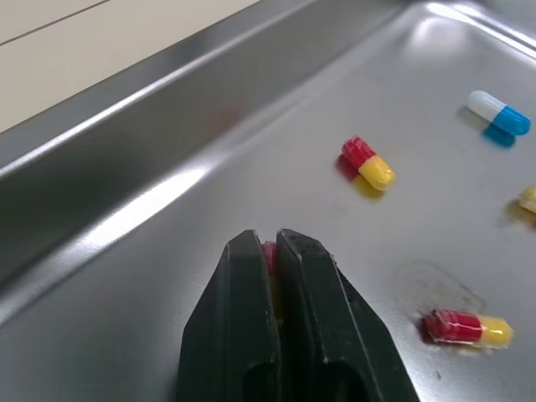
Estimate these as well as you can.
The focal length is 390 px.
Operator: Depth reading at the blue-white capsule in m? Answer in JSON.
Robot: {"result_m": 0.137}
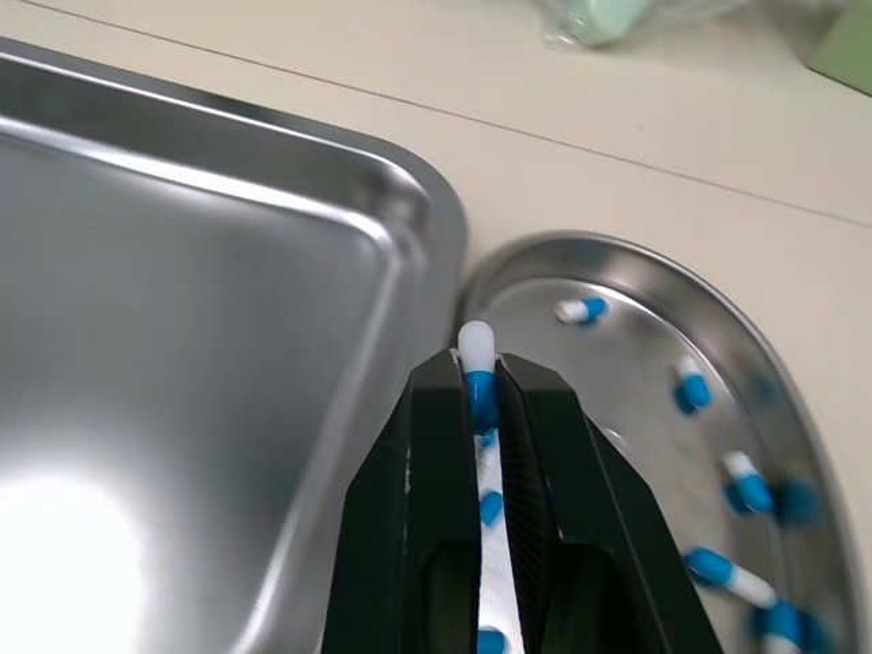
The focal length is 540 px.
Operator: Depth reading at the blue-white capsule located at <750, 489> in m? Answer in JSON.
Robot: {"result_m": 0.170}
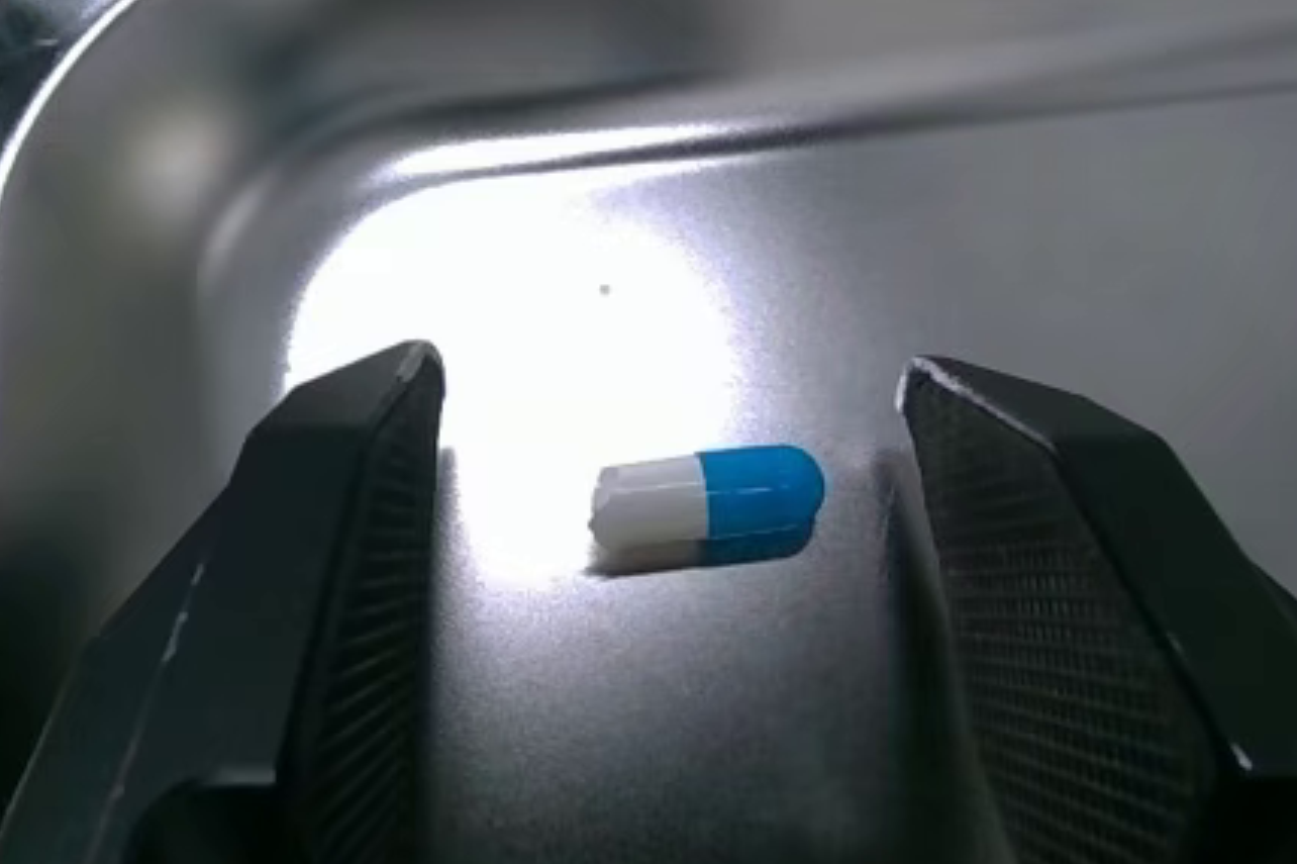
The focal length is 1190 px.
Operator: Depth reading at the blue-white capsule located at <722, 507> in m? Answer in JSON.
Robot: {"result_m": 0.102}
